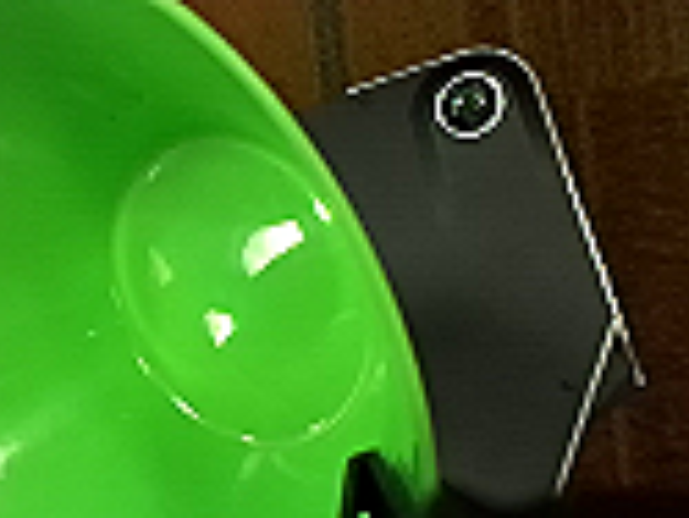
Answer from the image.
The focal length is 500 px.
Q: I need the actual distance from the spot at pixel (509,316) to the spot at pixel (603,206), not the on-screen one. Measure in centimetres.
A: About 33.2 cm.
Q: What's the additional depth of the spot at pixel (664,68) compared with the spot at pixel (195,438)? Measure in centimetres.
A: 45.9 cm, approximately.
Q: Guess how far the spot at pixel (509,316) is from the lens. Measure in centimetres.
A: About 42.3 cm from the camera.
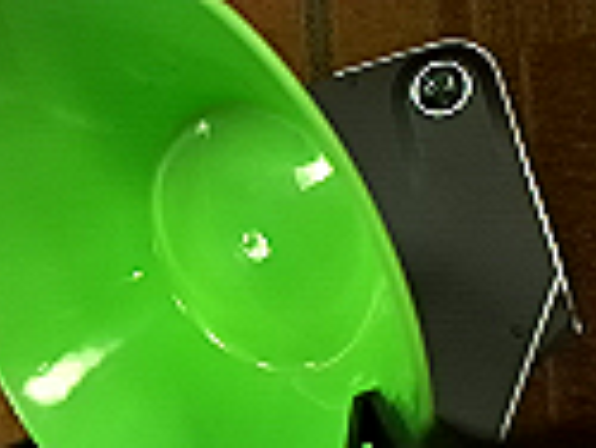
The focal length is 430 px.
Q: I need the actual distance from the spot at pixel (116,145) to the green bowl at (169,240), not the on-screen one. Measure in centimetres.
A: About 4.3 cm.
Q: Guess how far the green bowl at (169,240) is from the lens. Measure in centimetres.
A: About 18.3 cm from the camera.
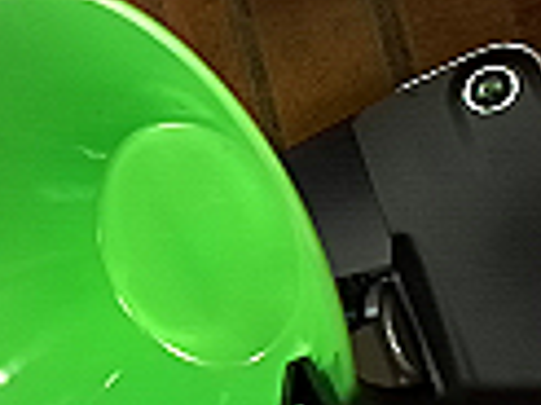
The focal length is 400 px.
Q: I need the actual distance from the green bowl at (107,217) to the spot at pixel (169,301), not the on-screen one. Measure in centimetres.
A: About 5.1 cm.
Q: Guess how far the green bowl at (107,217) is from the lens. Measure in centimetres.
A: About 19.1 cm from the camera.
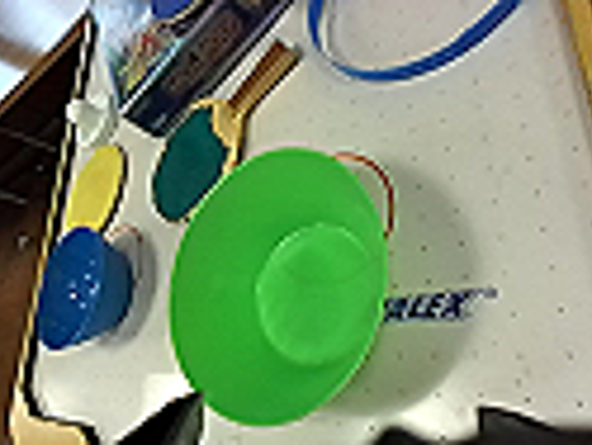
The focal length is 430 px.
Q: I need the actual distance from the table at (547,239) to the spot at pixel (513,111), not the on-screen one. Measure in centimetres.
A: About 9.4 cm.
Q: Guess how far the green bowl at (286,295) is from the lens. Measure in centimetres.
A: About 38.8 cm from the camera.
